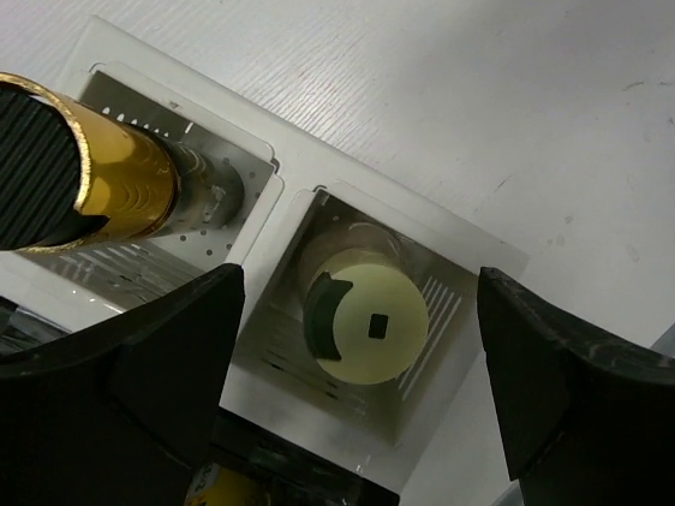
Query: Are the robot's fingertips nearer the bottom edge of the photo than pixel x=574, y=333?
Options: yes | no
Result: no
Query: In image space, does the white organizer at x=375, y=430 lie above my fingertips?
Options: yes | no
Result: no
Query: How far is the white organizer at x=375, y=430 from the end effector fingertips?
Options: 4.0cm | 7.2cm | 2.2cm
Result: 7.2cm
